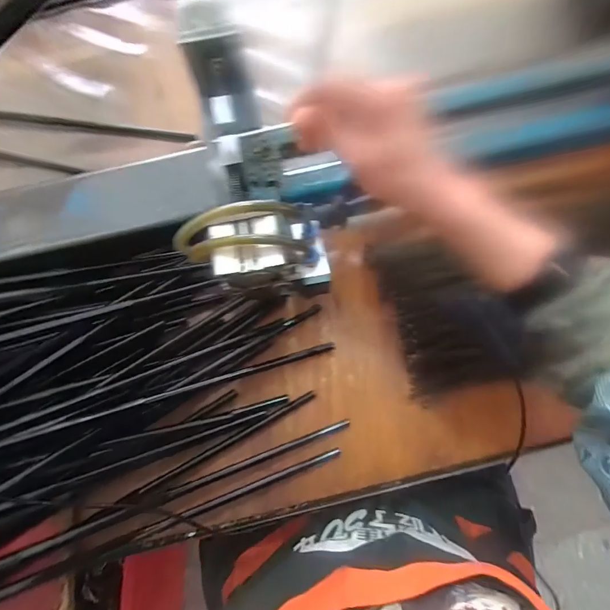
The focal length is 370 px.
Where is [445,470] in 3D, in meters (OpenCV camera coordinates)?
(0.146, 0.171, 0.383)

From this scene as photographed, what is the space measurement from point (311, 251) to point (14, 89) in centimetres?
46.2

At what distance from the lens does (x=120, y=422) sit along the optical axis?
0.372 meters

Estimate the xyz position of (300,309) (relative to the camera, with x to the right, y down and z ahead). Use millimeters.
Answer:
(-5, 5, 424)

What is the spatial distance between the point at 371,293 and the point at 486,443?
0.641ft

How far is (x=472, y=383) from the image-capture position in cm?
39.3

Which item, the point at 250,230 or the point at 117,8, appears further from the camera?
the point at 117,8

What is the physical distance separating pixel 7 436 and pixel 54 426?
0.131ft

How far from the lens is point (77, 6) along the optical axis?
1.648 feet

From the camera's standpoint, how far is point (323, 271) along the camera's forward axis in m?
0.303

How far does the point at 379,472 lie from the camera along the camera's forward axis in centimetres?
38.1

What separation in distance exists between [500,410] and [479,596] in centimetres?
23.1

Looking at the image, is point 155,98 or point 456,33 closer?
point 155,98

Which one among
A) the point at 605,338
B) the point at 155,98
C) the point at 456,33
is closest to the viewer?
the point at 605,338

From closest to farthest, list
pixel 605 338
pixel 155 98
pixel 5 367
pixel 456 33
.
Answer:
pixel 605 338 < pixel 5 367 < pixel 155 98 < pixel 456 33

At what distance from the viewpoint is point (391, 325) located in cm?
41.8

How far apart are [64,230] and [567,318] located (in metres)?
0.445

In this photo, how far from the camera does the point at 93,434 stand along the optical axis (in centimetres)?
36.1

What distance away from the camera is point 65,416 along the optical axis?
36.0cm

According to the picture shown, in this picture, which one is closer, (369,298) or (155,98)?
(369,298)

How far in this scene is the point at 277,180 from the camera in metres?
0.359

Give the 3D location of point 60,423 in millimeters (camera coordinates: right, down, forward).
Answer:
(-231, 112, 351)
